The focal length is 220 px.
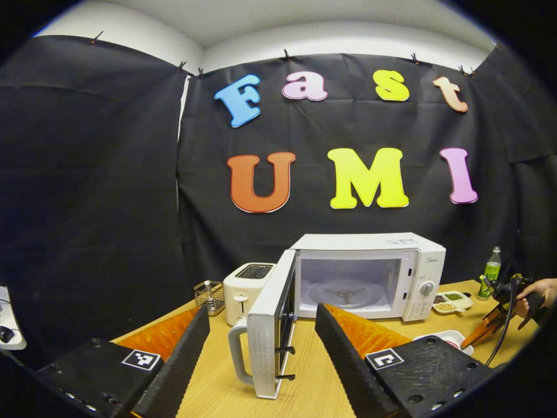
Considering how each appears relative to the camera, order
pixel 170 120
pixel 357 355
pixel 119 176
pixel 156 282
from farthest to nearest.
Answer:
pixel 170 120 → pixel 156 282 → pixel 119 176 → pixel 357 355

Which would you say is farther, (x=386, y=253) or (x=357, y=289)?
(x=357, y=289)

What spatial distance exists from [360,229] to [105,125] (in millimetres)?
1214

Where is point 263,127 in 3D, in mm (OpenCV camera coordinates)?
(-66, -441, 950)

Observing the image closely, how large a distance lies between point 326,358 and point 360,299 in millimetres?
266

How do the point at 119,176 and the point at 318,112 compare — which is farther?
the point at 318,112

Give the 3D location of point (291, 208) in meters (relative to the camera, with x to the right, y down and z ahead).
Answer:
(0.054, -0.003, 0.905)

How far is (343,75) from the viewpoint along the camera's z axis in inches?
34.57

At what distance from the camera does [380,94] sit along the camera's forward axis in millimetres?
835

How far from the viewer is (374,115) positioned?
2.774 ft

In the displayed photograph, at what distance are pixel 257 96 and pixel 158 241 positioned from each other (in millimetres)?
941

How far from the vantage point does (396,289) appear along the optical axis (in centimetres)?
45.9

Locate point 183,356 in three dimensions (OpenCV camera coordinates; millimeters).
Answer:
(-46, 83, 74)

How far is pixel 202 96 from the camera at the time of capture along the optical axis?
1.01m

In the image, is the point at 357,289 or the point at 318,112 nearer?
the point at 357,289

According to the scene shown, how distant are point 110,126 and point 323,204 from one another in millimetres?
1025

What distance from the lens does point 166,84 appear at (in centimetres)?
86.6

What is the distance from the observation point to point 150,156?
82.6 cm

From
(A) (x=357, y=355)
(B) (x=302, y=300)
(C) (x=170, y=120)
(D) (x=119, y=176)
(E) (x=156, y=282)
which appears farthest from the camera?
(C) (x=170, y=120)

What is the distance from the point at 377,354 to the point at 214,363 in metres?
0.42

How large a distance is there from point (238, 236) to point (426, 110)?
115.6 centimetres

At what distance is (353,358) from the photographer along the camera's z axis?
0.223ft

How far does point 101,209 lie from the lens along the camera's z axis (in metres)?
0.64
